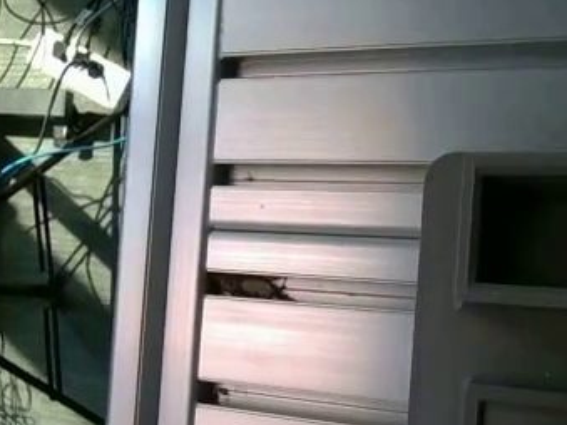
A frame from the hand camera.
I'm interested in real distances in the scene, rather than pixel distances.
the point at [420, 129] ↔ the point at [293, 69] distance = 5.2 centimetres
the point at [245, 216]-the point at [72, 357] closer to camera = the point at [245, 216]
far object the point at [337, 248] vs the point at [4, 215] = the point at [4, 215]
depth to the point at [293, 69] = 24.4 centimetres
